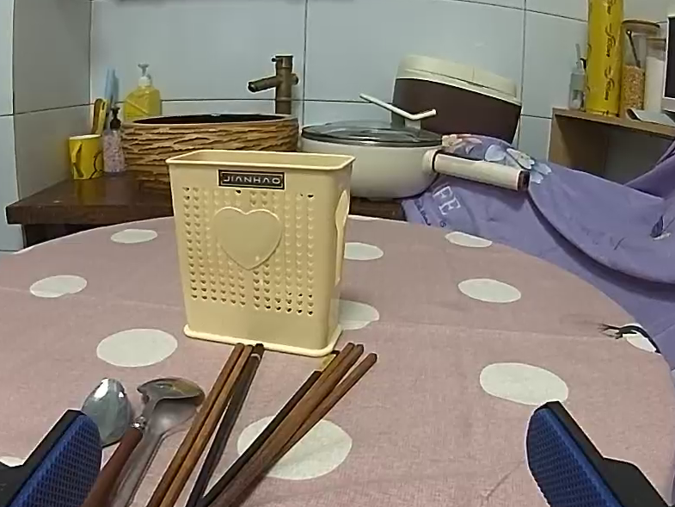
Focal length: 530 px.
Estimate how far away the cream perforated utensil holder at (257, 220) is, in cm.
43.7
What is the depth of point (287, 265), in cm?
40.8
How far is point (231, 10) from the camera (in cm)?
125.6
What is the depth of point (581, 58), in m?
1.259
